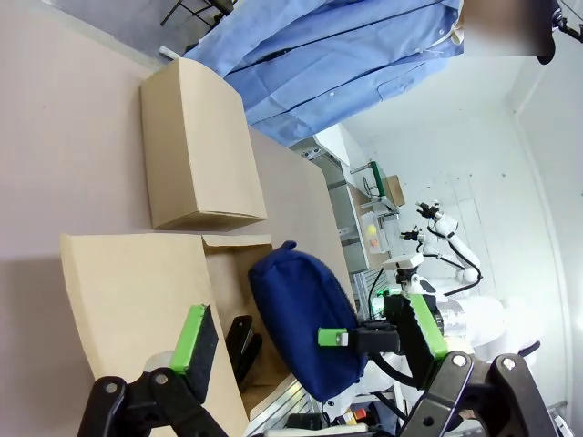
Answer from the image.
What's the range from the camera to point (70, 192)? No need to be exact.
0.32 m
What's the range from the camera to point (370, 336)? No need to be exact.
0.39 m
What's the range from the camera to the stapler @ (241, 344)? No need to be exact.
0.50 m
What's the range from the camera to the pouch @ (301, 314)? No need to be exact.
0.41 m
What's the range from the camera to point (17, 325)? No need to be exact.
0.22 m
